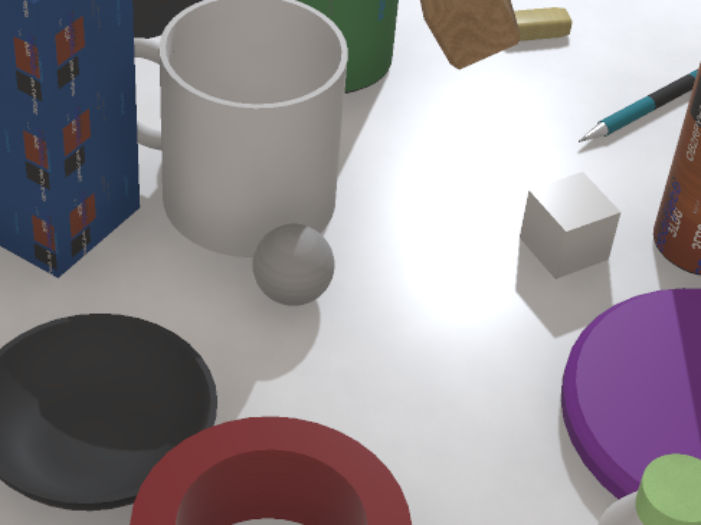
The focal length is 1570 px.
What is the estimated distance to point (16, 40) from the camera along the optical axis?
0.679m

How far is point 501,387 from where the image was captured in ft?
2.438

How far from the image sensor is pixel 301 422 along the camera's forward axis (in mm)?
659

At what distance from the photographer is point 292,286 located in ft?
2.450

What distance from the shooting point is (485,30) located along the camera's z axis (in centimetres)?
50.3

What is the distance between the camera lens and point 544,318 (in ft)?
2.550

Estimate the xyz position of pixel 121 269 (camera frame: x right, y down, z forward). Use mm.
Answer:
(-114, 4, 781)

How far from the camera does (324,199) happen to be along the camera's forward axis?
0.794 m

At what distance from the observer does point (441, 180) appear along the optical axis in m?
0.845

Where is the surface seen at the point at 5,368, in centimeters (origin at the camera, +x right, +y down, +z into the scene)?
(-15.4, 4.8, 70.4)

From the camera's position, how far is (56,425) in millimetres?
705
